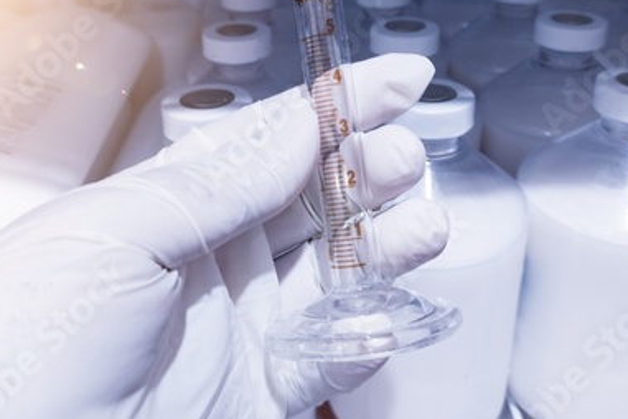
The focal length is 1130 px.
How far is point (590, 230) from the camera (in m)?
0.348
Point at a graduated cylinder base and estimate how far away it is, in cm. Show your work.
Position in the image: (361, 325)
Edges: (266, 337), (459, 314)
Size in pixels = √((459 - 266)² + (337 - 314)²) = 194 px
Physical size ≈ 5.0 cm
Depth = focal length × physical size / size in pixels = 1130 × 5.0 / 194 = 29.1 cm
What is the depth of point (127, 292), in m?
0.281
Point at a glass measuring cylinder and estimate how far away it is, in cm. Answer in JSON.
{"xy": [345, 221], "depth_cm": 32.4}
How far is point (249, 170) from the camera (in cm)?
30.6
